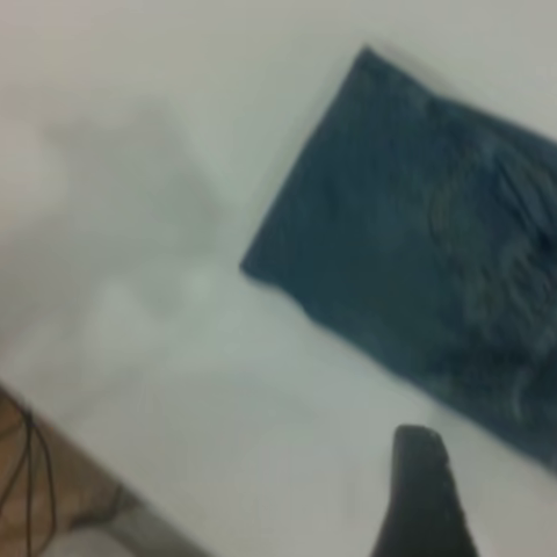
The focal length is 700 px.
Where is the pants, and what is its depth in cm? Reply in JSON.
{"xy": [464, 244], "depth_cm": 48.2}
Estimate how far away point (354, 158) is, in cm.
50.0
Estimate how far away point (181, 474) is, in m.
0.512
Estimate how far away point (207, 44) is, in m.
0.556
